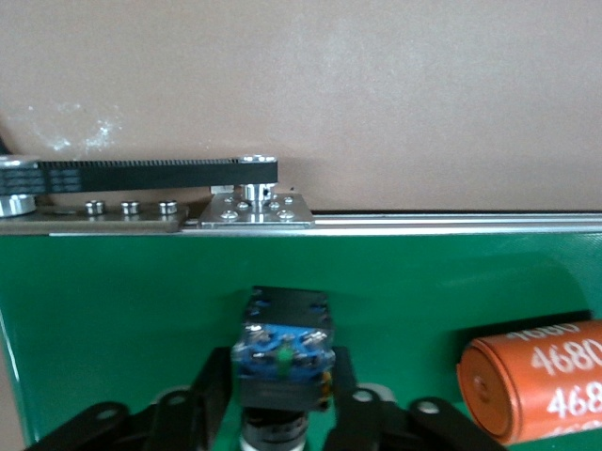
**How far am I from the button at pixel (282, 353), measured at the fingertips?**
About 3.7 centimeters

